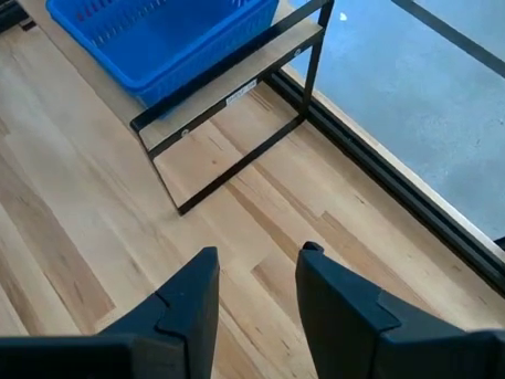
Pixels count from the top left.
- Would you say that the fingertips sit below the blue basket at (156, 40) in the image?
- Yes.
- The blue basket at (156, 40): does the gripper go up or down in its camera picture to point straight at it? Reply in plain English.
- Up, as the camera sees it.
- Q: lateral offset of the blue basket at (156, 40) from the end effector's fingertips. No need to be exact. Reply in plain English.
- Looks like 76mm left.
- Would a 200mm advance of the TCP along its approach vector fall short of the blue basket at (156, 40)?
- Yes
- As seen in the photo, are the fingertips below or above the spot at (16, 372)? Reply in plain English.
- The fingertips appear above the spot at (16, 372) in the photo.
